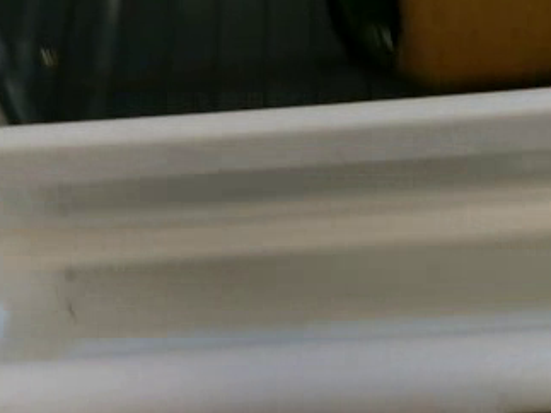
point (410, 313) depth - 0.444 m
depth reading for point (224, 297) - 0.460 m
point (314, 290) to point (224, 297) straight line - 0.040 m
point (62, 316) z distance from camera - 0.460 m
